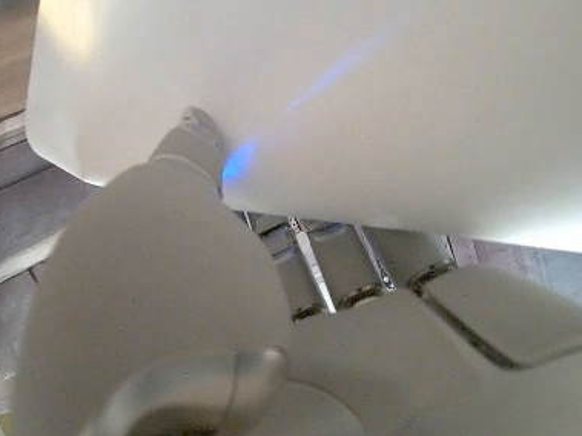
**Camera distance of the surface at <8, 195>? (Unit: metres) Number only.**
0.505

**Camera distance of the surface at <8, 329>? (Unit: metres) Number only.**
0.545

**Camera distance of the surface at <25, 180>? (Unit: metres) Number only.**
0.505

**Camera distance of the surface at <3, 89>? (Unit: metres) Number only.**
0.383

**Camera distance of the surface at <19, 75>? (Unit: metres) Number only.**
0.364

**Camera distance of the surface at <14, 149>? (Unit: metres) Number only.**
0.495

